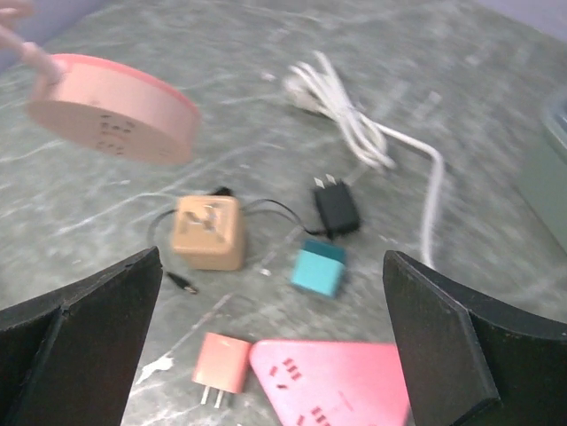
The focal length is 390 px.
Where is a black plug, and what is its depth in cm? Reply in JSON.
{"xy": [336, 208], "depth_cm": 37.6}
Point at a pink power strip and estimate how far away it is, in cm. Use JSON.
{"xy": [333, 382], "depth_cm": 29.8}
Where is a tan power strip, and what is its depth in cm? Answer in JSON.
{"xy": [208, 239], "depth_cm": 33.9}
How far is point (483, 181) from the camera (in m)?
0.396
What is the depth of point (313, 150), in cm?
43.9
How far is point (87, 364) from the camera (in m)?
0.097
